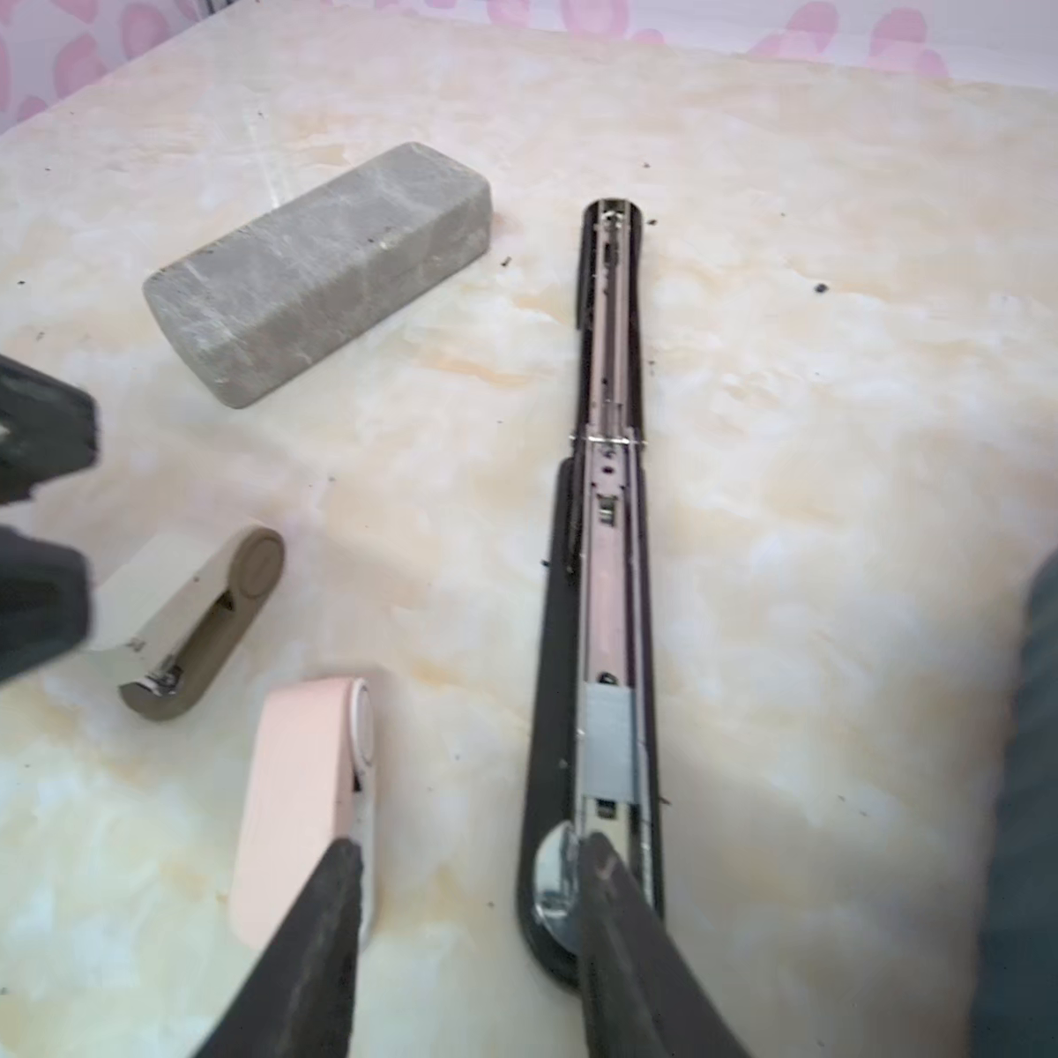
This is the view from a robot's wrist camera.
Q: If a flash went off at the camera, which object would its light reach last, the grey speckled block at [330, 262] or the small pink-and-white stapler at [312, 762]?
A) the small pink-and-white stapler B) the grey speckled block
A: B) the grey speckled block
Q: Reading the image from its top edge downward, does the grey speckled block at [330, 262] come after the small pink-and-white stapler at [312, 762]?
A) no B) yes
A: A) no
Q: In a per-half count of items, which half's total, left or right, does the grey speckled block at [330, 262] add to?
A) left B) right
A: A) left
